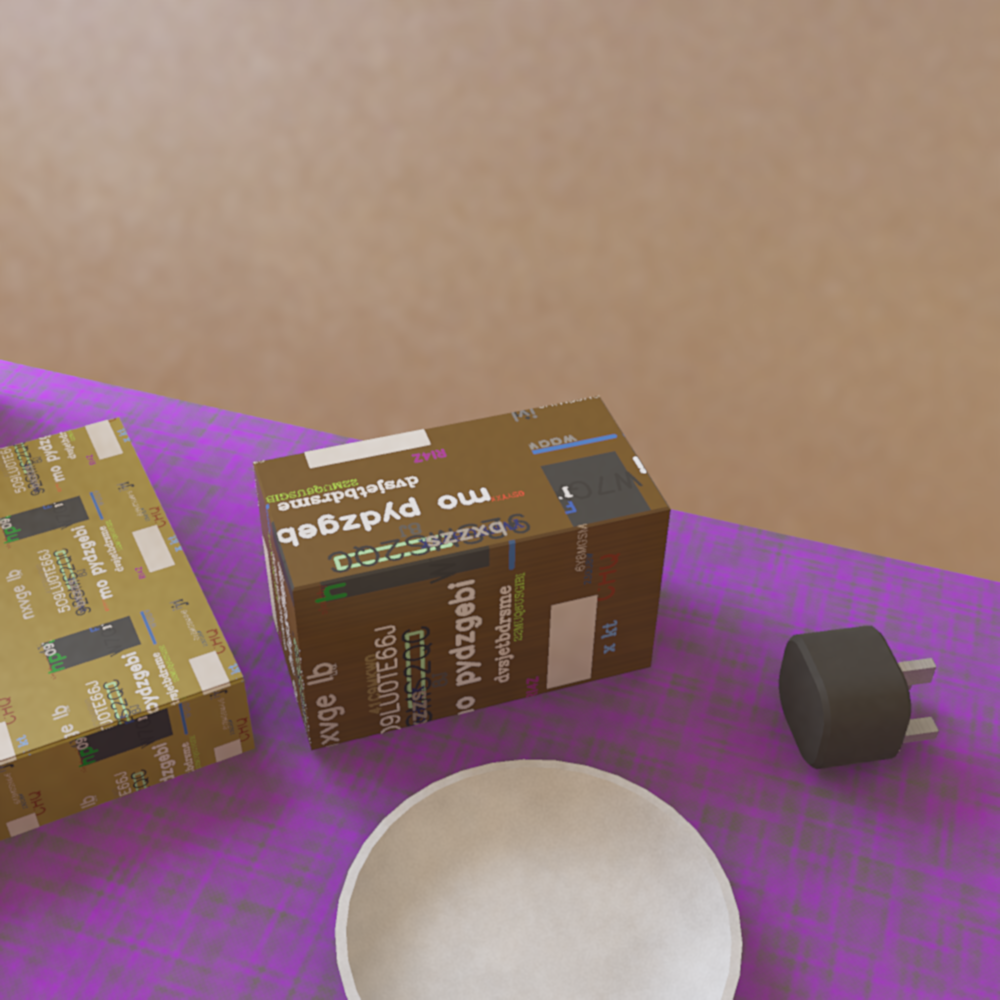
Input: Distance to point [874, 618] exceeds distance to the plug seen at [850, 697] by how much?
[A] 1.7 centimetres
[B] 3.6 centimetres
[C] 7.7 centimetres
[D] 16.3 centimetres
Output: C
Input: Distance to point [432, 3] exceeds distance to point [780, 975] by how much?
[A] 8.7 centimetres
[B] 15.5 centimetres
[C] 27.5 centimetres
[D] 4.9 centimetres
Output: C
Input: Distance to point [239, 430] exceeds distance to point [178, 635] by how much?
[A] 24.2 centimetres
[B] 14.0 centimetres
[C] 8.1 centimetres
[D] 4.7 centimetres
Output: B
Input: Quick one: depth of point [182, 543]?
[A] 115.9 centimetres
[B] 26.7 centimetres
[C] 55.6 centimetres
Output: C
Input: depth from camera for the box seen at [460, 566]
[A] 11.3 centimetres
[B] 44.4 centimetres
[C] 22.4 centimetres
[D] 5.7 centimetres
Output: B
Input: Is the gap between the camera and point [143, 573] smaller than 30 centimetres?
[A] No
[B] Yes
Output: A
